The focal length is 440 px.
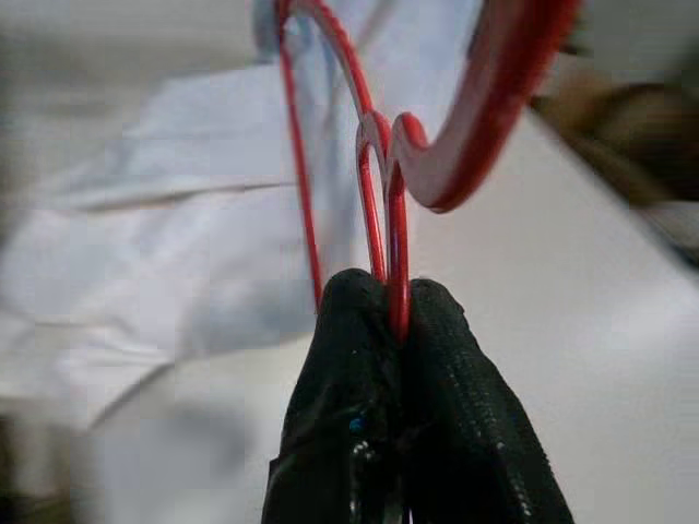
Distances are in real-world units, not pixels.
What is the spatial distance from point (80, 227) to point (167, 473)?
14.5 centimetres

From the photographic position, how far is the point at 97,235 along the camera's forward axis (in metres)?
0.256

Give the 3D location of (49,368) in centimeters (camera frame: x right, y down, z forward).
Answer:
(-13.8, 5.2, 20.6)

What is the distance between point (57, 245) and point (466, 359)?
249 millimetres

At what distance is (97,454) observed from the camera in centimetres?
19.4

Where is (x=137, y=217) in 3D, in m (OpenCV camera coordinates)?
(-0.130, -0.024, 0.275)

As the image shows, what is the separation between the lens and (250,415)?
0.232 m

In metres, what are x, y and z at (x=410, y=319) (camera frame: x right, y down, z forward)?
(0.011, 0.011, 0.076)

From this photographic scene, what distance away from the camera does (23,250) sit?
23.3 cm

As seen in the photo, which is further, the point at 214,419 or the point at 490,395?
the point at 214,419

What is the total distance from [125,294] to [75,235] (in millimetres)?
46

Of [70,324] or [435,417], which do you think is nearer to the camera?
[435,417]

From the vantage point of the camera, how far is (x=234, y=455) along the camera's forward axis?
21.7 cm

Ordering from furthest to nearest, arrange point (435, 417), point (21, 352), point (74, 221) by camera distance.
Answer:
point (74, 221)
point (21, 352)
point (435, 417)

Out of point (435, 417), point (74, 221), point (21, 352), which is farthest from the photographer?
point (74, 221)

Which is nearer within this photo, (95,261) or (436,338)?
(436,338)

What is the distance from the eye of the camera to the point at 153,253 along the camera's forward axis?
0.265m

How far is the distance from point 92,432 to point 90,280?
0.265 ft

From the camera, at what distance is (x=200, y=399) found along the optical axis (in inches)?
8.94

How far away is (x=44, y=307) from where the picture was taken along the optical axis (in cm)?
22.0

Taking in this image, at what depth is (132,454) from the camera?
0.655 ft

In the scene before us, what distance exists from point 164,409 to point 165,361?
0.083 ft

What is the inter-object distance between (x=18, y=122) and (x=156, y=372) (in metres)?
0.194
